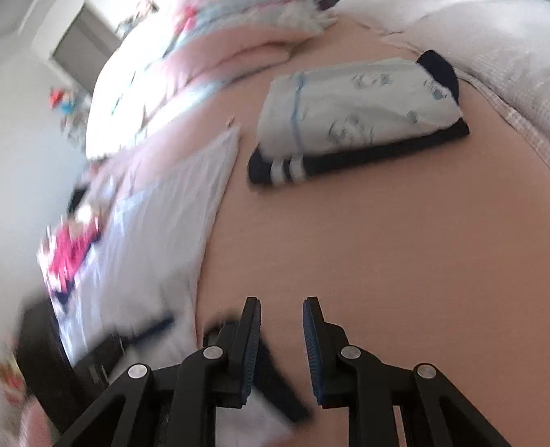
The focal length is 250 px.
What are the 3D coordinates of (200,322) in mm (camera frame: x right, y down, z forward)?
(-72, 93, 220)

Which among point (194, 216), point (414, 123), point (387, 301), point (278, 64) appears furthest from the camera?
point (278, 64)

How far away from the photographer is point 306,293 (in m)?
0.18

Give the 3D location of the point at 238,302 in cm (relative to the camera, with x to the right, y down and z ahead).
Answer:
(-3.2, 6.8, 20.9)

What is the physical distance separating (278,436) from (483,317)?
0.16 meters

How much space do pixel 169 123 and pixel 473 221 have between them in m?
0.81

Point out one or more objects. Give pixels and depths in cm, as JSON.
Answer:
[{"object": "bed", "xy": [425, 262], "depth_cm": 14.5}, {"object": "pillows", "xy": [218, 38], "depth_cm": 51.1}]

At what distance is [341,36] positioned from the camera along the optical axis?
1.444 feet

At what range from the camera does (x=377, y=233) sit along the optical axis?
0.577ft

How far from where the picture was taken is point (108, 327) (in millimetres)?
302

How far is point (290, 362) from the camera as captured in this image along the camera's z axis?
15.7 cm

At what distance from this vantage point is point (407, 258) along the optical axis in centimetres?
15.4

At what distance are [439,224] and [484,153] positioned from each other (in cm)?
8.9

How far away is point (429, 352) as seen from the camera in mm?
114

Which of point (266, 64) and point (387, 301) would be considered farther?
point (266, 64)

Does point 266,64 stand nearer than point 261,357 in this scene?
No

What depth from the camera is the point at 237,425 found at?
145 mm

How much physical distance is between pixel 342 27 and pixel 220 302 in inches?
26.41
